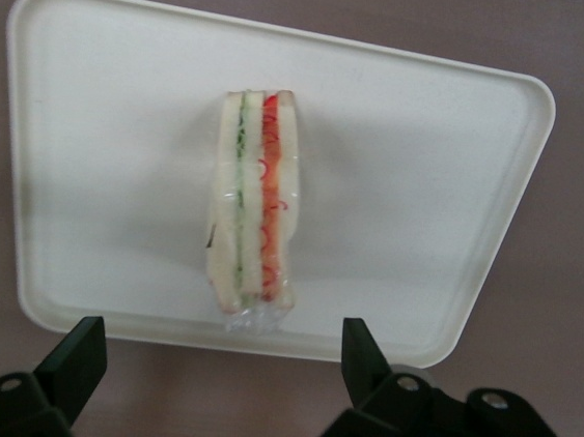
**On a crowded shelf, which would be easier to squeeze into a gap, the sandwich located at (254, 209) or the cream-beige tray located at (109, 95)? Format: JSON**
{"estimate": "the sandwich"}

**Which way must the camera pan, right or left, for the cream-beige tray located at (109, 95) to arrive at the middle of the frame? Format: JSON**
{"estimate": "left"}

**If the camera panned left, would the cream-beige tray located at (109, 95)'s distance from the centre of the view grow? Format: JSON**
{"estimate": "no"}

